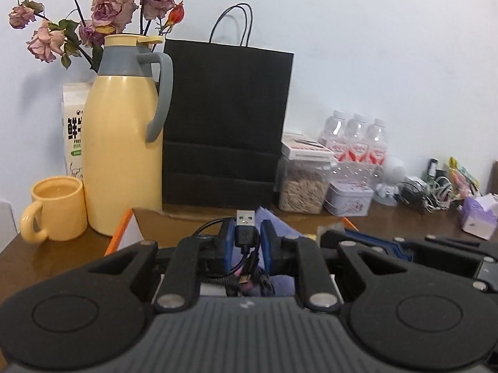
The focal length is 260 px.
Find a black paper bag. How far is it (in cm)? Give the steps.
Position in the image: (226, 127)
Edge pixels: (226, 208), (228, 45)
Size in pixels = sqrt((228 - 226)^2 + (208 - 45)^2) = 163 px
Real size ≈ 33.0 cm
Distance from the camera = focal length * real size / size in pixels = 260 * 33.0 / 163 = 52.6 cm
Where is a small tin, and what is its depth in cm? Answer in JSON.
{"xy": [348, 202], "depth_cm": 55.3}
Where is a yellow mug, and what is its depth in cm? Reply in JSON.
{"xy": [57, 207], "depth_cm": 30.9}
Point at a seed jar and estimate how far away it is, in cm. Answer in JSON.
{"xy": [303, 187], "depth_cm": 53.6}
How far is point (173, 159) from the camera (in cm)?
50.6
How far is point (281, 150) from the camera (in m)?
0.52
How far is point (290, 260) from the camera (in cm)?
10.0
